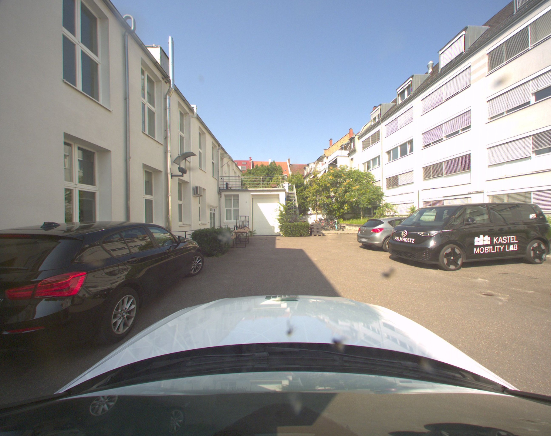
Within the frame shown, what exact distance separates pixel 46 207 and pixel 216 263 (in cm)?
407

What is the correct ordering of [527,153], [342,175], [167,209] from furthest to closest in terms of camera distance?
[342,175], [527,153], [167,209]

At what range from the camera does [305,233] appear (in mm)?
16003

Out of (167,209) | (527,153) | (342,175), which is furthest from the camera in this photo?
(342,175)

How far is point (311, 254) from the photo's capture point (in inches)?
320

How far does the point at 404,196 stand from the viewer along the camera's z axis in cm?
2111

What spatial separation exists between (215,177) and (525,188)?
66.4 feet

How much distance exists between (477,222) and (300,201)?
22.4 meters

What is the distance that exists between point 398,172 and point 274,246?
18321 millimetres

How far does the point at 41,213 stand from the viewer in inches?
172

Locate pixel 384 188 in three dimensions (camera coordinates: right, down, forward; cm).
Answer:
(1240, -328, 2423)

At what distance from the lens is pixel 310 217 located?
29327mm

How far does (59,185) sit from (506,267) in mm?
11724

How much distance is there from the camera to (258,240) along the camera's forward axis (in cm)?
1340

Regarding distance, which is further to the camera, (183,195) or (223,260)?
(183,195)

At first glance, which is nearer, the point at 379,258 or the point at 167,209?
the point at 379,258

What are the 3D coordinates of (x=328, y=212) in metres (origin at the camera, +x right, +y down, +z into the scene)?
(6.35, -0.51, 26.77)

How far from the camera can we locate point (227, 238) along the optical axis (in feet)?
28.0

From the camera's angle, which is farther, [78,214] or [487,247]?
[487,247]

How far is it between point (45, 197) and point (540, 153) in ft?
68.8

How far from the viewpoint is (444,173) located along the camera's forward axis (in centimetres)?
1669

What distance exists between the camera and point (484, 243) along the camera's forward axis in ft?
19.5

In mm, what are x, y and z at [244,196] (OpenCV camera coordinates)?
(-3032, -1699, 17892)
